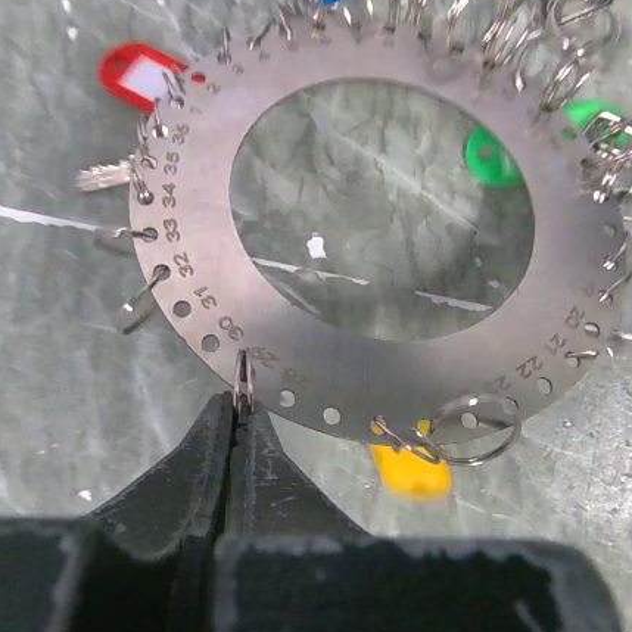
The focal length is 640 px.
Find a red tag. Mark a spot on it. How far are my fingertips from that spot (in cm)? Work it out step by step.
Where the fingertips would meet: pixel (240, 412), depth ~ 14.9 cm
Red tag: pixel (136, 67), depth ~ 22.3 cm
Ahead = object depth - fingertip depth = 22.3 - 14.9 = 7.4 cm
Right of the fingertips ~ -4.0 cm
Down from the fingertips ~ -11.3 cm
Distance = sqrt(ahead**2 + right**2 + down**2) = sqrt(7.4**2 + (-4.0)**2 + (-11.3)**2) = 14.1 cm
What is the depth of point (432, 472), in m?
0.212
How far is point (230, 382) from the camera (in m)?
0.202
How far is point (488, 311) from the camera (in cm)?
21.1
